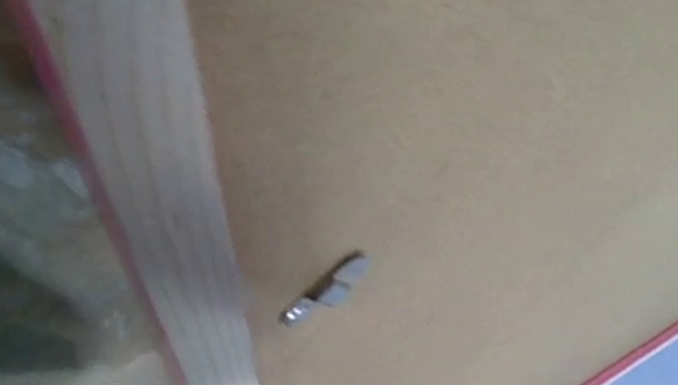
Work out how far the pale rail at pixel [140, 126] is from the camera's viewpoint.
1. 406 mm 2. 245 mm 3. 89 mm 4. 148 mm
3
How much distance separates the camera from the board at pixel [571, 90]?
1. 78 mm 2. 54 mm 3. 112 mm 4. 161 mm
4
Depth reading at the spot at pixel [33, 68]?
1. 57 mm 2. 93 mm
2
Say the depth of the spot at pixel [509, 7].
1. 68 mm 2. 234 mm 3. 126 mm 4. 37 mm
3
Estimate the distance from the camera to the spot at pixel [659, 135].
1. 373 mm 2. 121 mm 3. 212 mm
3
What's the distance to the spot at pixel [342, 284] from the camera position?
1. 24 mm 2. 46 mm 3. 87 mm 4. 166 mm
4
